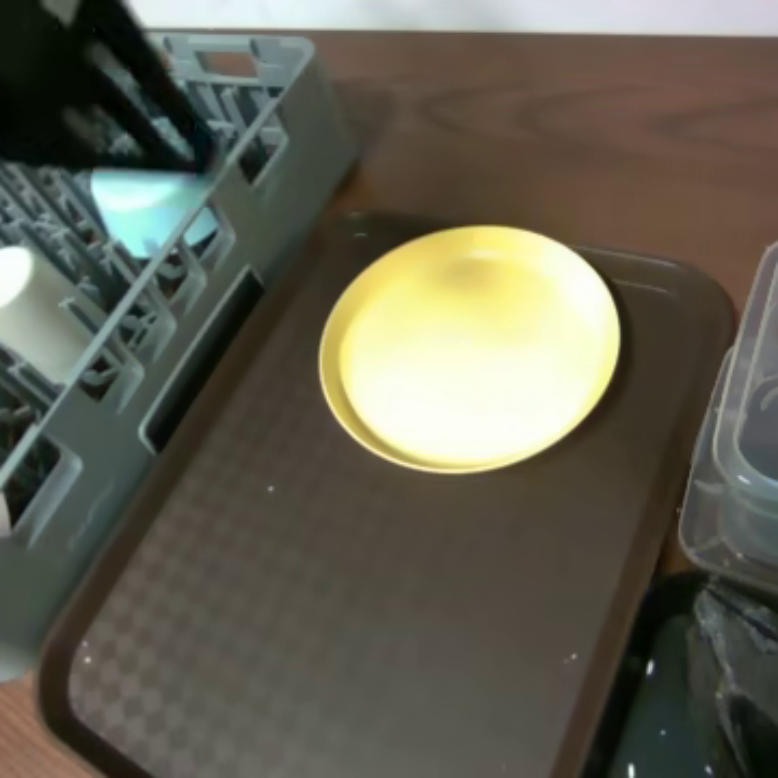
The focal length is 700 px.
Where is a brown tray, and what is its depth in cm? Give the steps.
Pixel: (346, 616)
Endpoints: (173, 436), (634, 610)
Apparent size = √((634 − 173)² + (610 − 436)²) = 493 px
True size ≈ 29.9 cm
Distance = focal length × true size ÷ apparent size = 700 × 29.9 ÷ 493 = 42.5 cm
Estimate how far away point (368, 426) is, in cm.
44.2
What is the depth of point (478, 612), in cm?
36.7
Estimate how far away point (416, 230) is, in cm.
52.1
